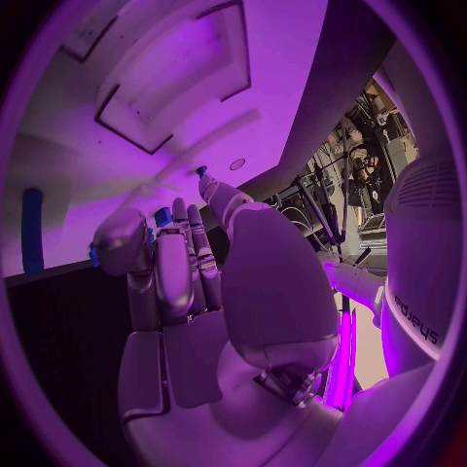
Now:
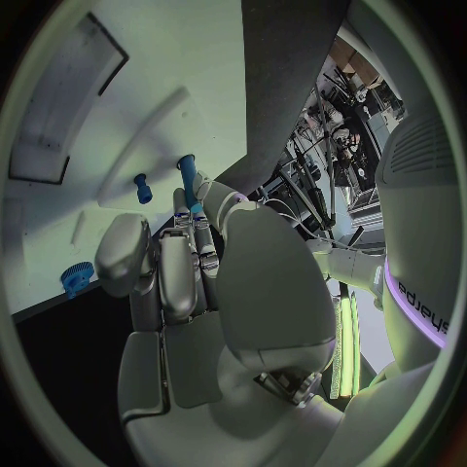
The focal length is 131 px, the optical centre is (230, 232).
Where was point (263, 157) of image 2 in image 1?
[289, 168]
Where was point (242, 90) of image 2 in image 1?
[291, 117]
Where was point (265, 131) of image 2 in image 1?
[296, 148]
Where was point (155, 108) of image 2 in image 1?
[233, 118]
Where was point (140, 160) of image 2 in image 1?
[208, 155]
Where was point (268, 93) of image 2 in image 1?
[307, 121]
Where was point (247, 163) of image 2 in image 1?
[274, 173]
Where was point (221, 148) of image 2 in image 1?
[262, 157]
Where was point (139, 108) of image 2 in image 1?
[223, 115]
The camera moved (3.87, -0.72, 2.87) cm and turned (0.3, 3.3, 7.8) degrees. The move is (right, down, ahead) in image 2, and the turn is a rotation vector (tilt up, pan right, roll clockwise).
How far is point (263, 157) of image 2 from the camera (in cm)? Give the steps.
Same point in image 1: (289, 168)
Lens distortion: too large to triangulate
Depth by eye ≈ 29.8 cm
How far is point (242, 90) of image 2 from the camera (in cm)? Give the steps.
Same point in image 1: (291, 117)
Lens distortion: too large to triangulate
Depth by eye ≈ 9.9 cm
